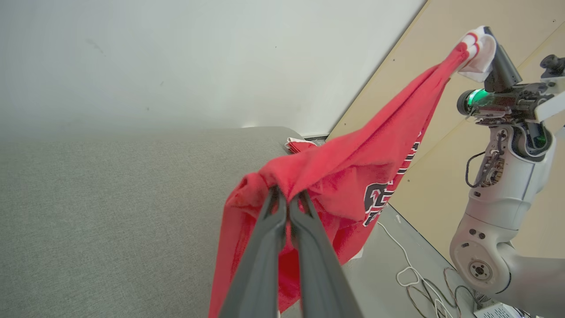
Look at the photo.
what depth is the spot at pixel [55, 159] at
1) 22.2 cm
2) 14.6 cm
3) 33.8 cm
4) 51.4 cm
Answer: 3) 33.8 cm
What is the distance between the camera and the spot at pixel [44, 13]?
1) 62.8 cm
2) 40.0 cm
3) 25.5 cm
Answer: 2) 40.0 cm
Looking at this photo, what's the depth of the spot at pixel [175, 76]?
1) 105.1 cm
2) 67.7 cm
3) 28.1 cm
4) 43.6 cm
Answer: 2) 67.7 cm
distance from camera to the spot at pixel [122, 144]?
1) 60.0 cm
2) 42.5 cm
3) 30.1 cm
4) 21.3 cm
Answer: 2) 42.5 cm
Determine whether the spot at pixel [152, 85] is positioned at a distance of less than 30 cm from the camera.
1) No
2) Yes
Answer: 1) No
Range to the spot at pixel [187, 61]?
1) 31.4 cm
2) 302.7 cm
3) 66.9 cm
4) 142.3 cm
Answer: 3) 66.9 cm
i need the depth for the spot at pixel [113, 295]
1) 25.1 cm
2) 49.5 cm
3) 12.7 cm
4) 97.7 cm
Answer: 1) 25.1 cm
